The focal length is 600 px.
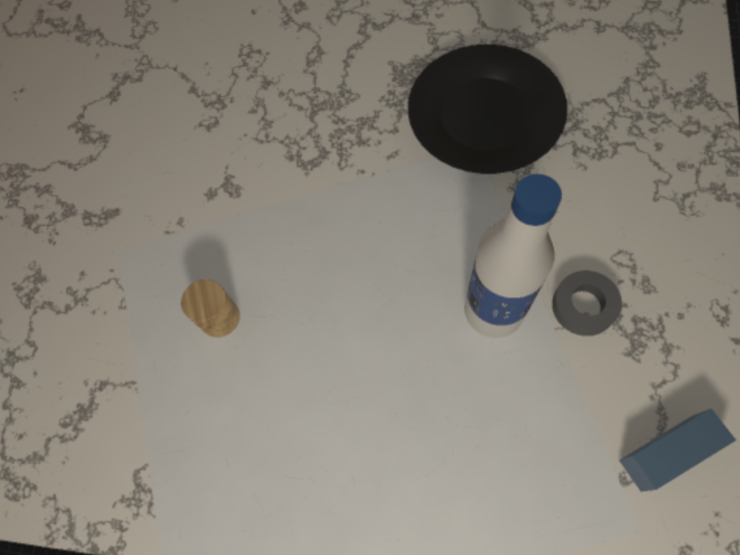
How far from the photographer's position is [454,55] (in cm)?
71.3

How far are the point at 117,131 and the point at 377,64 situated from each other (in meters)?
0.325

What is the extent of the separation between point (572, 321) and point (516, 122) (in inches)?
9.58

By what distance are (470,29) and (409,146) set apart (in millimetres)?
183

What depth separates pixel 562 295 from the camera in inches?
23.24

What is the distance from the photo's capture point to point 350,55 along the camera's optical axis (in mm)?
745

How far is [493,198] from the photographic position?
2.155ft

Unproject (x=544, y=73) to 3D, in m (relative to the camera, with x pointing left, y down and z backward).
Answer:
(-0.199, -0.233, -0.695)

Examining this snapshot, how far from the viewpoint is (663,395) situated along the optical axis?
56.7 cm

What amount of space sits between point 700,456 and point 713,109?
1.286ft

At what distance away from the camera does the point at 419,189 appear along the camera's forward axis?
26.27 inches

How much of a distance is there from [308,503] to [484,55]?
1.744 feet

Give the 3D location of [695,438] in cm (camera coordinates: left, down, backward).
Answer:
(-27.6, 13.7, -51.5)

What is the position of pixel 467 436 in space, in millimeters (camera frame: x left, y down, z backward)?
(-91, 149, -564)

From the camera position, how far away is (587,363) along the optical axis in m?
0.583

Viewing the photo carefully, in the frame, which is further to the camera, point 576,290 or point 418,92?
point 418,92

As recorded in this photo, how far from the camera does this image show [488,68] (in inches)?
28.02

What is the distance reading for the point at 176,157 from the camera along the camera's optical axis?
70.6cm

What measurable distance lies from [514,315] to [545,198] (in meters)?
0.165
